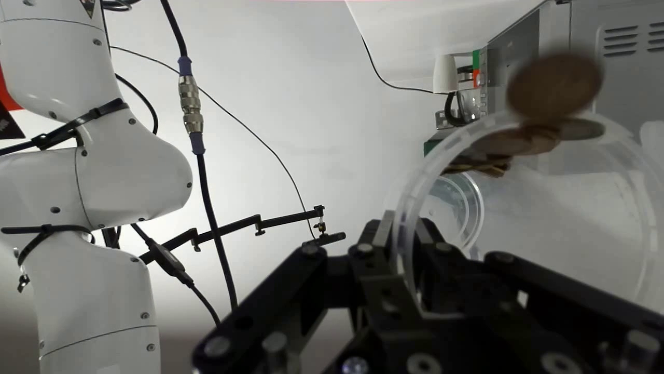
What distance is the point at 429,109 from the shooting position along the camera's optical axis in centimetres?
182.1

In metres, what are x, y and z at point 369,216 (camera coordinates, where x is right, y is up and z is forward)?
(0.235, -0.168, 1.963)

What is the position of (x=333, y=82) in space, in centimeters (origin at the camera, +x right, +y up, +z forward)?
(3.7, 53.7, 183.4)

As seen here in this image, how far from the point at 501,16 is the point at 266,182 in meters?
1.512

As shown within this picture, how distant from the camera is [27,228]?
0.390m

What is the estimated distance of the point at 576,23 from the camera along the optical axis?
475 mm

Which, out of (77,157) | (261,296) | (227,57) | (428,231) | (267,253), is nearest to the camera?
(261,296)

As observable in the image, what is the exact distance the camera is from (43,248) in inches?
15.47

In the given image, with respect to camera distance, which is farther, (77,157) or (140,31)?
(140,31)

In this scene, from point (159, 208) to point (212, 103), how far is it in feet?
5.060

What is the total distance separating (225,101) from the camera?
1.899m

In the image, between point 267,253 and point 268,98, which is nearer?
point 268,98

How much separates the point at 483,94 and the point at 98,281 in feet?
2.953

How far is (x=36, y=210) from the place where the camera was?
1.298ft

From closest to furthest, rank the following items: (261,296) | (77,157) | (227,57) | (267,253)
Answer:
(261,296)
(77,157)
(227,57)
(267,253)

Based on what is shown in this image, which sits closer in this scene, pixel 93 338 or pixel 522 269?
pixel 522 269

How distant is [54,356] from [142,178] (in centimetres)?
21.7

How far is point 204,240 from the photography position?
3.874 ft

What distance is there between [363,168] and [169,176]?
1478 mm

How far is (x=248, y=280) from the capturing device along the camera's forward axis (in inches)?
82.00

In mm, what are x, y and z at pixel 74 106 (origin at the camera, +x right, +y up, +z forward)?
(-294, 94, 415)

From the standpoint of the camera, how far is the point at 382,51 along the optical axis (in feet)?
2.755

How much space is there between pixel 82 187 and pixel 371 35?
52.3cm
